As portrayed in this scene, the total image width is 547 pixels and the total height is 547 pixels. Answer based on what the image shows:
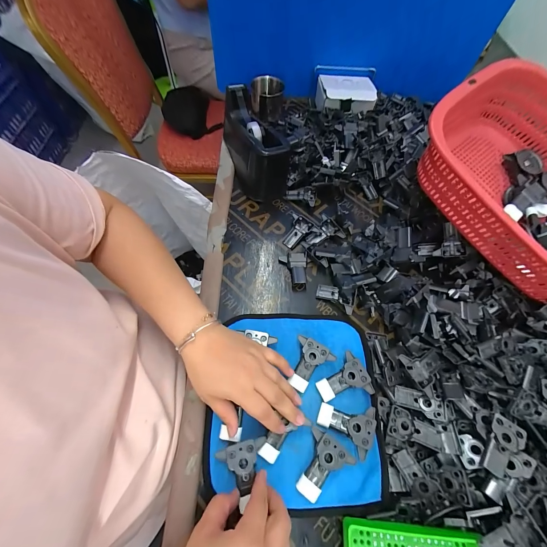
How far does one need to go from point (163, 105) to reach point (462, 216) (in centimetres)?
119.5

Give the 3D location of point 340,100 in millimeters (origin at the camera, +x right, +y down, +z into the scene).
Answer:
(146, -377, 578)

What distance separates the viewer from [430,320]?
345mm

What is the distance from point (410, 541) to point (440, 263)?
359 mm

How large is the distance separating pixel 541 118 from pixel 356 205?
0.294 meters

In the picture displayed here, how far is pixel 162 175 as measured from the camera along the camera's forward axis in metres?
0.561

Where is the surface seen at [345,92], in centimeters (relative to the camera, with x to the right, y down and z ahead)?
(15.6, -39.1, 57.3)

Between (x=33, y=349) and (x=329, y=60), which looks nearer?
(x=33, y=349)

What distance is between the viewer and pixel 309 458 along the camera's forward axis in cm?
31.4

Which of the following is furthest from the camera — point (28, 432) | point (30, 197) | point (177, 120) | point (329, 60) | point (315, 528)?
point (177, 120)

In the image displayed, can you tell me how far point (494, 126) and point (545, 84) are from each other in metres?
0.069

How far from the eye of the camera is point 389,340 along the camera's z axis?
39.6 centimetres

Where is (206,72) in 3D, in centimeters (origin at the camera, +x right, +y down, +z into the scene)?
(-27.0, -81.2, 107.2)

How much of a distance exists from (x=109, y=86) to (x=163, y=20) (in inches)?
17.01

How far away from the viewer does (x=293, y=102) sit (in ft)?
2.182

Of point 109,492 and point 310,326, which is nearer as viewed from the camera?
point 109,492

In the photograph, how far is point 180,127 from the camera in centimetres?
111.3

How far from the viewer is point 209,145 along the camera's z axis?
1.004 m

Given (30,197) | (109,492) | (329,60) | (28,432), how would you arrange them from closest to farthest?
(28,432), (30,197), (109,492), (329,60)

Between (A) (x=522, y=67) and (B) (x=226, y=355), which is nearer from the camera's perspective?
(B) (x=226, y=355)

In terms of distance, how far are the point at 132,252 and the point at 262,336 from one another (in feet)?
0.626

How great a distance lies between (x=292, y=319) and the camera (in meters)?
0.395

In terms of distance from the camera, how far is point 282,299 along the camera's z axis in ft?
1.352
